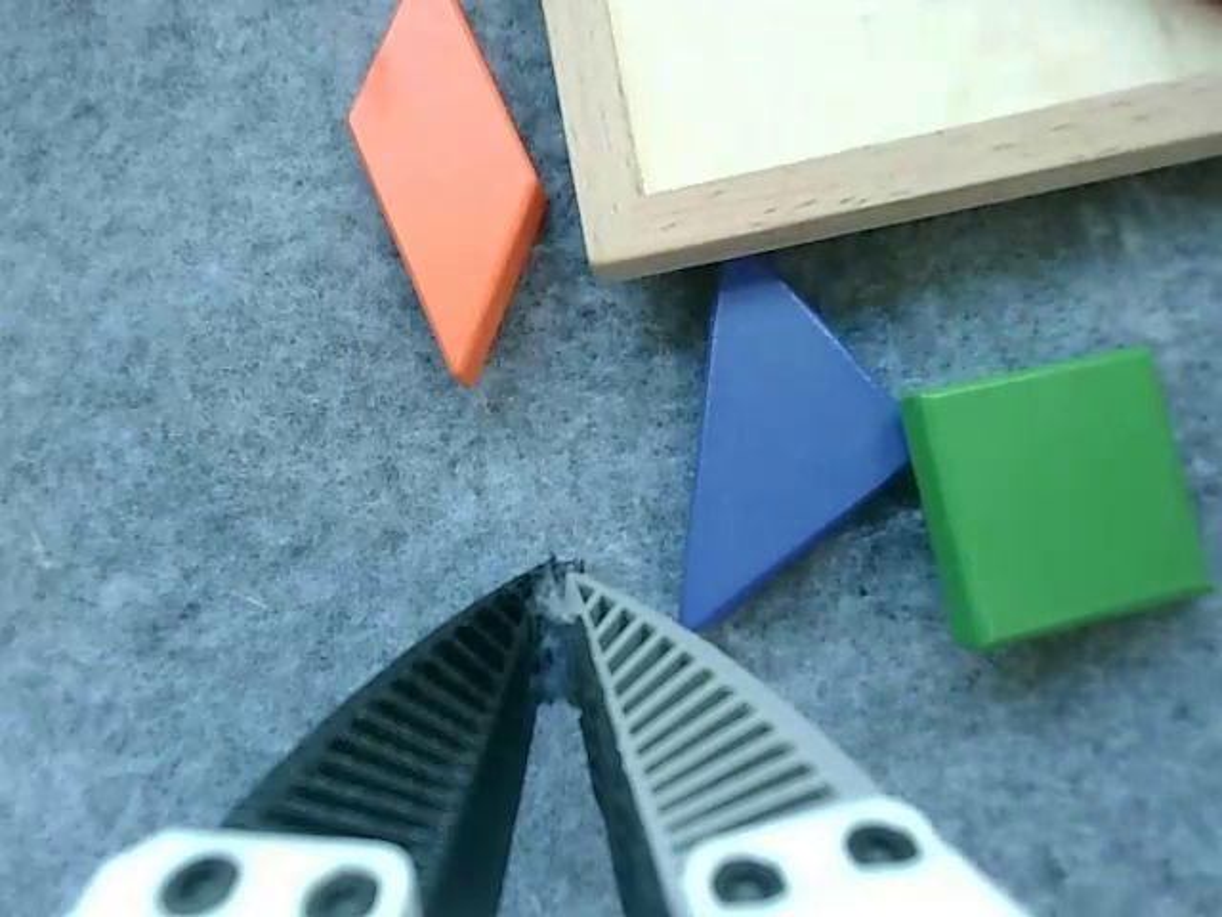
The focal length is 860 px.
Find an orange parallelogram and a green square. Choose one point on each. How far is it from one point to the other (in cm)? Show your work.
Orange parallelogram: at (451, 180), depth ≈ 13.7 cm
Green square: at (1056, 493), depth ≈ 11.2 cm
Difference across the image ≈ 9.6 cm
Depth difference = 13.7 − 11.2 = 2.5 cm
Total distance = √(difference across the image² + depth difference²) = √(9.6² + 2.5²) = 9.9 cm
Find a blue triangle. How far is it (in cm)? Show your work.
Pixel: (785, 449)
Opposite edges: (699, 438), (905, 462)
Span in pixels = √((905 − 699)² + (462 − 438)²) = 207 px
True span ≈ 2.9 cm
Distance from the camera = focal length × true span / span in pixels = 860 × 2.9 / 207 = 12.0 cm
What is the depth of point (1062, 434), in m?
0.114
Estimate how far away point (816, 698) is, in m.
0.130
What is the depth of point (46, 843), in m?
0.151
